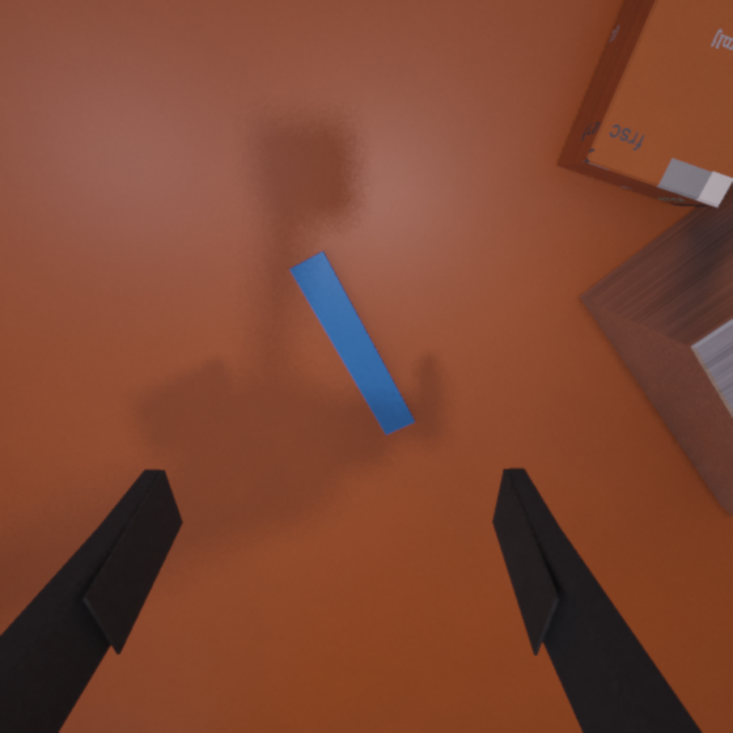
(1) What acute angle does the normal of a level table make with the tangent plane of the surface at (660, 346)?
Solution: 0 degrees.
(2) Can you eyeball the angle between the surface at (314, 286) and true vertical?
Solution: 90 degrees.
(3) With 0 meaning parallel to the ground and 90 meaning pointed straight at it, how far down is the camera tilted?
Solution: 67 degrees.
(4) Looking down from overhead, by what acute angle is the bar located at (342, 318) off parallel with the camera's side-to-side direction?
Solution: 63 degrees.
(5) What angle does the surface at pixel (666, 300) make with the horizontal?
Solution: 90 degrees.
